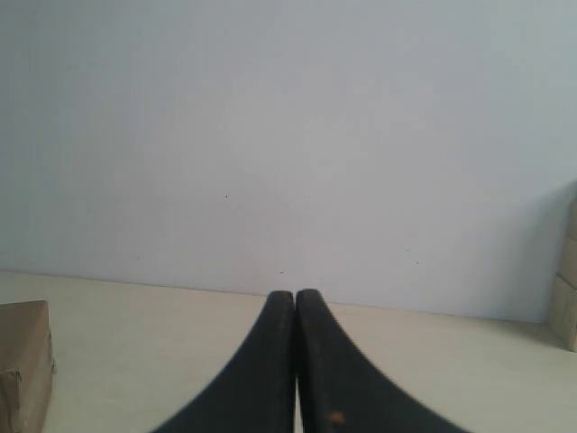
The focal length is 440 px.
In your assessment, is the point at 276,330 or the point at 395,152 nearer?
the point at 276,330

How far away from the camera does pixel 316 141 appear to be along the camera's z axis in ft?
2.155

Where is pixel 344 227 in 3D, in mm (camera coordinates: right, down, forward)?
(88, 44, 680)

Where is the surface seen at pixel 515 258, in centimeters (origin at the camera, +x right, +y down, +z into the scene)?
(33.0, 8.6, 64.9)

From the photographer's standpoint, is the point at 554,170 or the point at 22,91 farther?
the point at 22,91

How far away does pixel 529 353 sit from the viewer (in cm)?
59.0

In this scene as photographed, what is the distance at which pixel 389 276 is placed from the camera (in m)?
0.686

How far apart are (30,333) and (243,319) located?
1.009ft

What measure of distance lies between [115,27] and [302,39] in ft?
0.919

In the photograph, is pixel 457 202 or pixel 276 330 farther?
pixel 457 202

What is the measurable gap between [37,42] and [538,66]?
72.3 centimetres

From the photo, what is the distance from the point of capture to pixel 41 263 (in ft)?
2.571

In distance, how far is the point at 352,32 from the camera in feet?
2.013

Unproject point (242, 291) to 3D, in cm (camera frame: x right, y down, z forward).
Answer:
(-7.4, 15.3, 73.4)

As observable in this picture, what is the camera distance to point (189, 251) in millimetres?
733

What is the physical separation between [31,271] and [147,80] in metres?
0.405

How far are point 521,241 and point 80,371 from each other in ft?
1.983

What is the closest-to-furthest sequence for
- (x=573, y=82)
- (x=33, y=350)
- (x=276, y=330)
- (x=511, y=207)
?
(x=276, y=330) < (x=33, y=350) < (x=573, y=82) < (x=511, y=207)

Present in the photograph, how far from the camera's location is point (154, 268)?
2.462ft

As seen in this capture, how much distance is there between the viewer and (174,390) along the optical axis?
0.494 metres

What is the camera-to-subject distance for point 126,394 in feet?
1.591

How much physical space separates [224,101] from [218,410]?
0.631 m

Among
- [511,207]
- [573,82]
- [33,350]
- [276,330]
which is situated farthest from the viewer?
[511,207]
